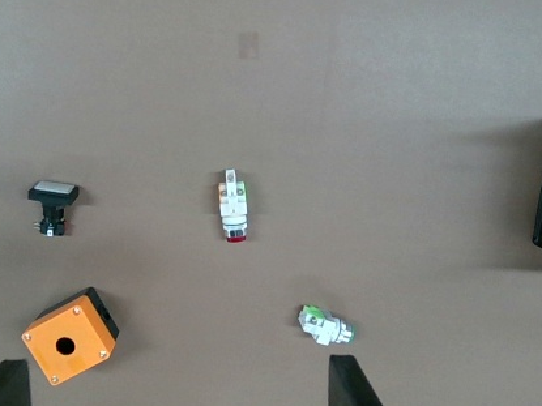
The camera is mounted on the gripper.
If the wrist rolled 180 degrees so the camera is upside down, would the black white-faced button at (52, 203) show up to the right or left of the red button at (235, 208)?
Right.
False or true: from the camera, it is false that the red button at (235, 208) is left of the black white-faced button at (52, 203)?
True.
